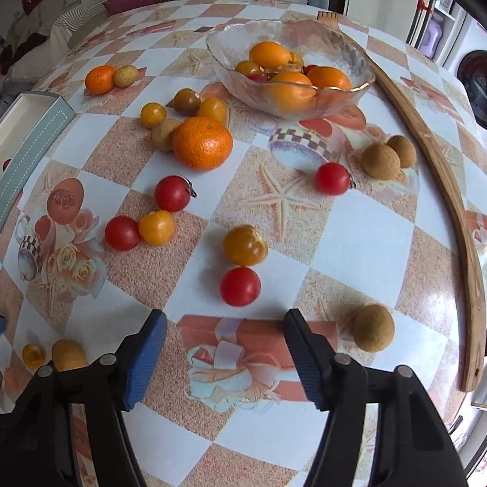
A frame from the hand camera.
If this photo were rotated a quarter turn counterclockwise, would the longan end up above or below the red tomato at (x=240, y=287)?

above

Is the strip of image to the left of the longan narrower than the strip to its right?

no

